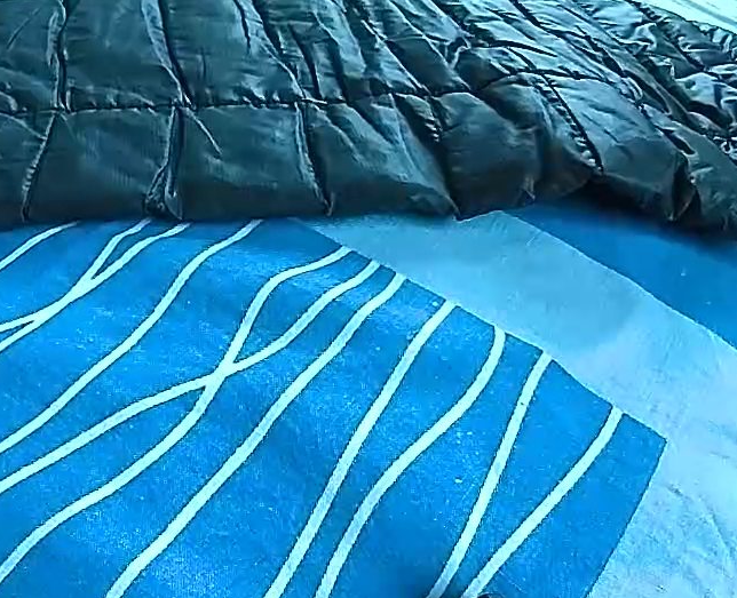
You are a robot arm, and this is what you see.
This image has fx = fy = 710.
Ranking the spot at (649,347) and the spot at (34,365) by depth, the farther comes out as the spot at (649,347).
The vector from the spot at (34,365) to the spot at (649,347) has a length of 13.4 centimeters.
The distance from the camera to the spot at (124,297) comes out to 14.3 centimeters.
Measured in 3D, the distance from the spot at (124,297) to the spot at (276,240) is 3.9 centimeters.
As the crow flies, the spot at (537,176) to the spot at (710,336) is 5.9 centimeters.
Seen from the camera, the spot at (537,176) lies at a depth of 18.0 centimeters.
